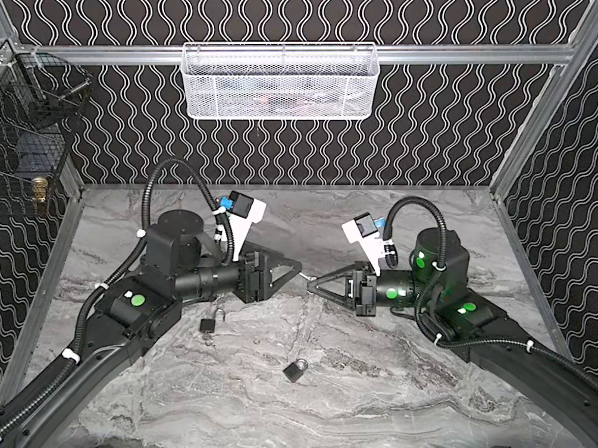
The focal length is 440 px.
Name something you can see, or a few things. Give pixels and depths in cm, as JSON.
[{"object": "black padlock", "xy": [206, 325], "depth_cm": 95.9}, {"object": "black padlock farther back", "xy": [294, 371], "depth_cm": 89.7}, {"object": "brass fitting in basket", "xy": [39, 183], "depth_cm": 82.5}]
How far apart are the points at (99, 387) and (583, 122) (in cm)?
104.7
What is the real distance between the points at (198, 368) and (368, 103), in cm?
64.9
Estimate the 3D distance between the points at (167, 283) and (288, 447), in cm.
45.9
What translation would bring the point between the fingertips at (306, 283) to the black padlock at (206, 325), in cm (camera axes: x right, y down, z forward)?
-19.1, 12.0, 26.3
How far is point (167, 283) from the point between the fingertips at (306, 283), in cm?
24.0
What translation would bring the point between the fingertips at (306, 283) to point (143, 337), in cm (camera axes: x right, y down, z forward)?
-20.6, 4.2, -18.3
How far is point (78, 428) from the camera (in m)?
0.836
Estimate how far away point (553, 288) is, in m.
1.034
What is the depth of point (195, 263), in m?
0.569
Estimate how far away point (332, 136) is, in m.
1.142
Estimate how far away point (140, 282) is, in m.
0.572
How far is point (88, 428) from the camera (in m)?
0.838
